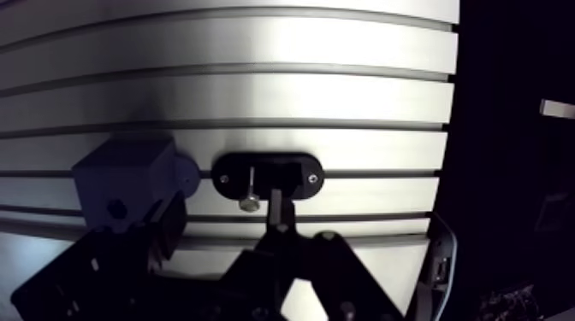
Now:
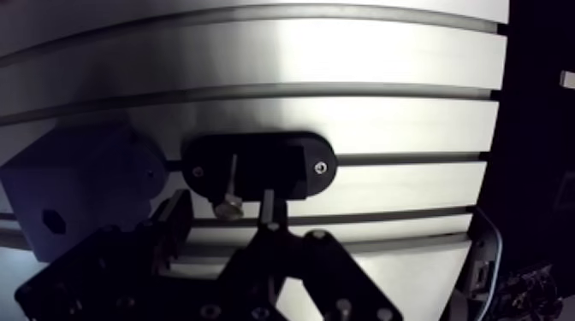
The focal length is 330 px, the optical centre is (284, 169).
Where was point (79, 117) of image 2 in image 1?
[130, 133]
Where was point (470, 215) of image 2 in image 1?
[428, 219]
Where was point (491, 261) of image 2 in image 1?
[448, 258]
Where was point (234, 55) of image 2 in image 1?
[255, 97]
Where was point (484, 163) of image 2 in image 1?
[437, 178]
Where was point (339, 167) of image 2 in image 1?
[325, 179]
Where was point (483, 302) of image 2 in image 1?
[442, 292]
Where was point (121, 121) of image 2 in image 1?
[167, 139]
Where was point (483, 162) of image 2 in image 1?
[436, 178]
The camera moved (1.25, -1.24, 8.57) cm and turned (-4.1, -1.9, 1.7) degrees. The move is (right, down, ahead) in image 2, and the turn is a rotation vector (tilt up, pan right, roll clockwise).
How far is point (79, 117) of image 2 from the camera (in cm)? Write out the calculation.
In image 1: (130, 133)
Lens distortion: too large to triangulate
Depth by eye: about 20.5 cm
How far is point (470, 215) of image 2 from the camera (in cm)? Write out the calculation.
In image 1: (428, 219)
Lens distortion: too large to triangulate
Depth by eye: about 24.8 cm
